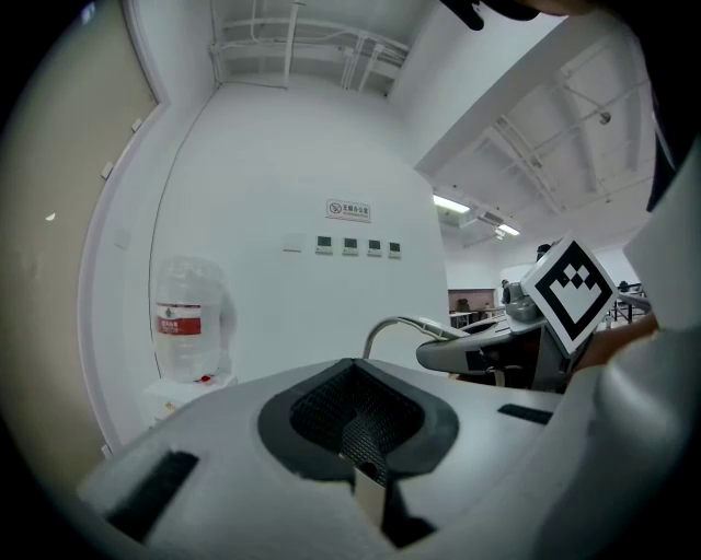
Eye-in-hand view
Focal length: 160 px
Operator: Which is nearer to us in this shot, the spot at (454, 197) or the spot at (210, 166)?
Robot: the spot at (210, 166)
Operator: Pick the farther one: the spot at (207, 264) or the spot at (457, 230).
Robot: the spot at (457, 230)
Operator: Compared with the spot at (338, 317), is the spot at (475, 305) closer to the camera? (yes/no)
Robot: no
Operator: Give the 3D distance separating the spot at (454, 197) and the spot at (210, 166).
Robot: ~148.2 inches
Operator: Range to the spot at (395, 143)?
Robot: ~43.3 inches
